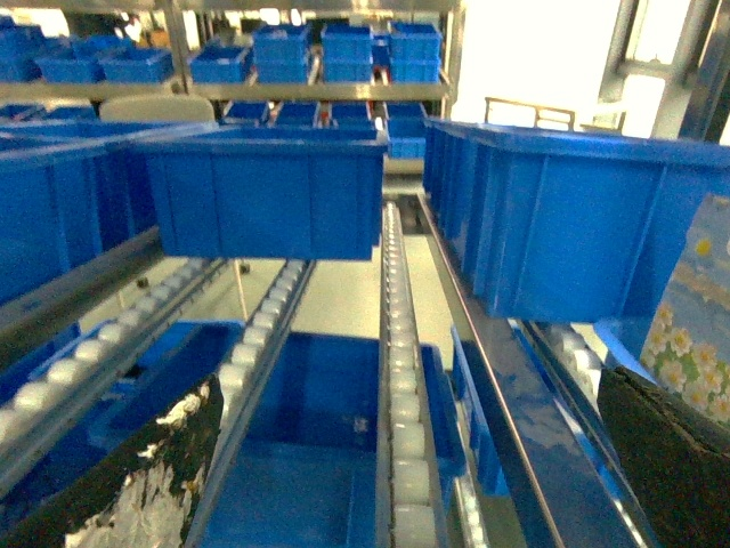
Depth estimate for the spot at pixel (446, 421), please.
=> 67.6 cm
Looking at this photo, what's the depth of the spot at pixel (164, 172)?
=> 61.7 cm
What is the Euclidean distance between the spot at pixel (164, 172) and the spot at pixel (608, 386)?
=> 64.1 cm
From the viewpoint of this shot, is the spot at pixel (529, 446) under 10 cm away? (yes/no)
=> no
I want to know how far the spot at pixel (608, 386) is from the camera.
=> 10.3 cm
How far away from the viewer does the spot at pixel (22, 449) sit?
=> 32.2 cm
